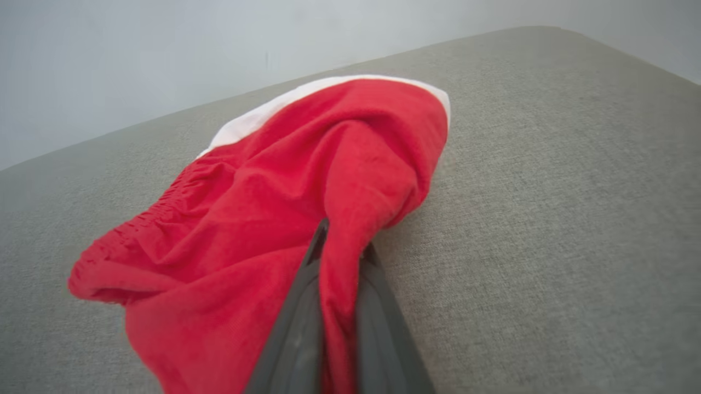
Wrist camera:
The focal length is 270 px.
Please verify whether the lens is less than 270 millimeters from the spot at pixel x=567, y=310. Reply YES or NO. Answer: YES.
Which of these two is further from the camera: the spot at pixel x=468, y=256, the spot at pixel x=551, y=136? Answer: The spot at pixel x=551, y=136.
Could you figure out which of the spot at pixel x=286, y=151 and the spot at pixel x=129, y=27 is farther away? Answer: The spot at pixel x=129, y=27.
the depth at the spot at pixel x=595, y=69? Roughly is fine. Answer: Around 233 millimeters.
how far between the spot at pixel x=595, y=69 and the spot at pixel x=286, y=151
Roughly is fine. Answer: Around 297 millimeters.
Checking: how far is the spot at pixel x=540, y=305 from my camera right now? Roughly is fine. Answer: Around 119 millimeters.
